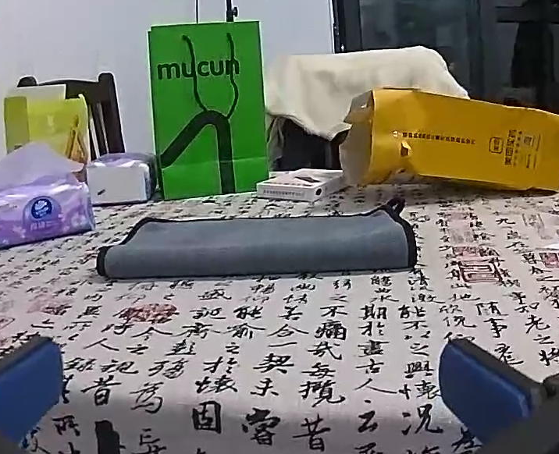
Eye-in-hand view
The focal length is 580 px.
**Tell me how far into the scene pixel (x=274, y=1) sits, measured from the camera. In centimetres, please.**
221.2 cm

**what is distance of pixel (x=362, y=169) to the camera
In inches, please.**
30.5 in

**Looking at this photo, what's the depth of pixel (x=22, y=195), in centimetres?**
66.1 cm

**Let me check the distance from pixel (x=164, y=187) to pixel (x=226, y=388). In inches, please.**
23.6 in

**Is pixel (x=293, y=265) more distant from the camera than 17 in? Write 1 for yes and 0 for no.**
1

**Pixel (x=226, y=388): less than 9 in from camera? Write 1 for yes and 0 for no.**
0

